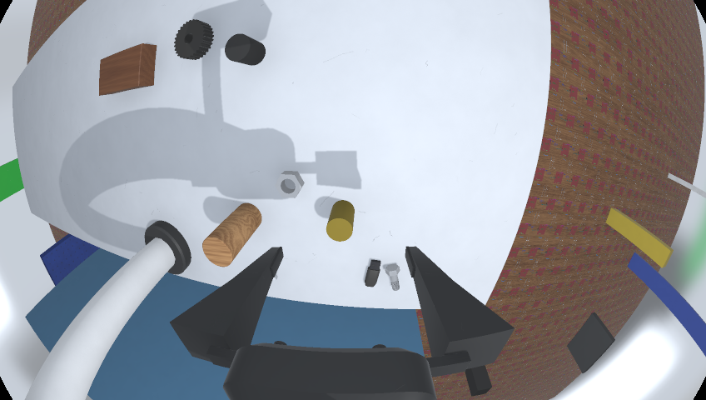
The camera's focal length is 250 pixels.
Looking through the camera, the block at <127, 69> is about 18.2 centimetres away.
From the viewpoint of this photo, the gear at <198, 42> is 18.5 centimetres away.
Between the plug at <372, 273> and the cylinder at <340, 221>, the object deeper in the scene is the plug.
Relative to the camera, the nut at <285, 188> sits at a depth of 25.8 centimetres.
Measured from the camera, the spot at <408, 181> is 25.5 centimetres away.
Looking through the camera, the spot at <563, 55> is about 79.7 centimetres away.
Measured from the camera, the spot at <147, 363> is 41.3 centimetres away.
